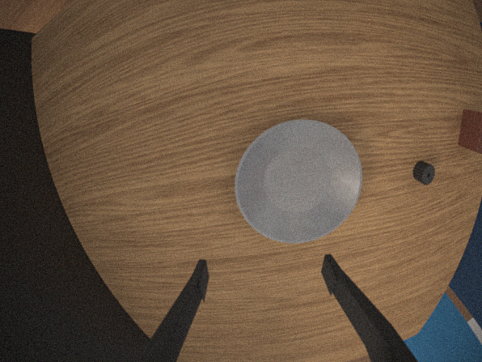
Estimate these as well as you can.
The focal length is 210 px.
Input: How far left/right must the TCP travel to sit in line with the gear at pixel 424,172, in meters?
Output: right 0.220 meters
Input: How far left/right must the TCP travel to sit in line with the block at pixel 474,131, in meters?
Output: right 0.323 meters
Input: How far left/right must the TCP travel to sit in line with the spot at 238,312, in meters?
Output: left 0.029 meters
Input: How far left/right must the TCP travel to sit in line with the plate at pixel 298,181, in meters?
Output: right 0.047 meters
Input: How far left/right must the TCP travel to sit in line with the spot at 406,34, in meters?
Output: right 0.192 meters
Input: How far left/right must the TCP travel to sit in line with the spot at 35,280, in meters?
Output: left 0.322 meters
